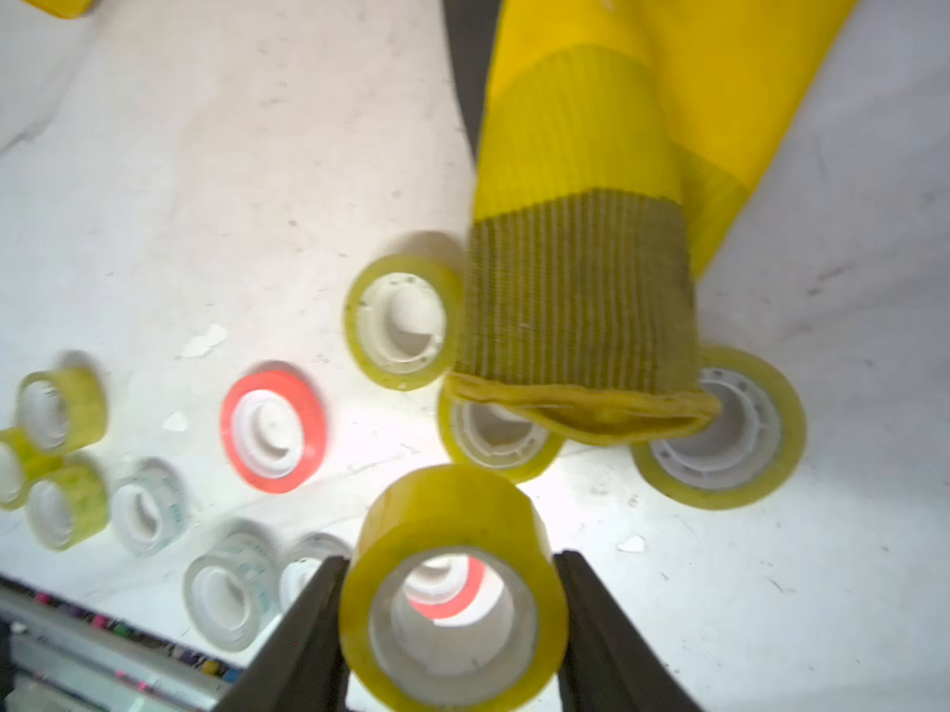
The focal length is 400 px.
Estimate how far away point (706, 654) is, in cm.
14.9
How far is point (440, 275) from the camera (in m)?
0.147
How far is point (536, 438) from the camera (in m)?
0.144
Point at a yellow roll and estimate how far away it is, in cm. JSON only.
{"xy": [450, 508], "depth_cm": 7.9}
